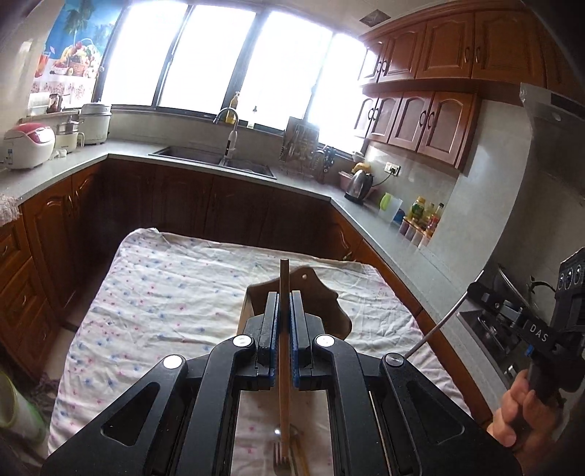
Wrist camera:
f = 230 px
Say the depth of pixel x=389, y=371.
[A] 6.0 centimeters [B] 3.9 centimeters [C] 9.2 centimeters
A
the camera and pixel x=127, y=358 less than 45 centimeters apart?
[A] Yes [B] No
A
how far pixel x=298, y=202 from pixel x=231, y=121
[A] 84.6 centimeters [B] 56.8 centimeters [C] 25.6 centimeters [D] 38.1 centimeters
A
